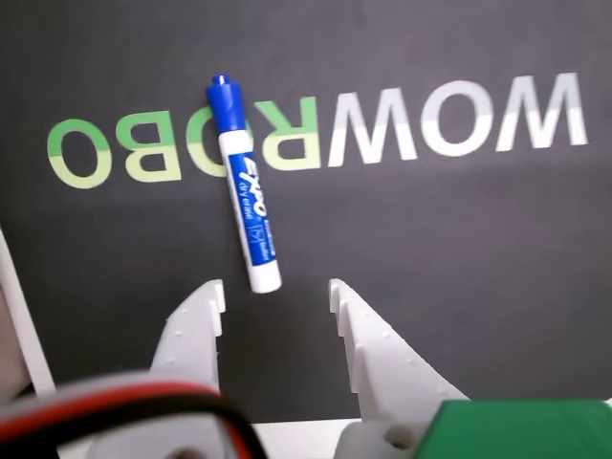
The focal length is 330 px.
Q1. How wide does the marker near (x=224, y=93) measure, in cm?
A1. 1.7 centimetres

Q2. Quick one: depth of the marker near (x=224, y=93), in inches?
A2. 6.7 inches

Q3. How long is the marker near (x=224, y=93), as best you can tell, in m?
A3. 0.121 metres

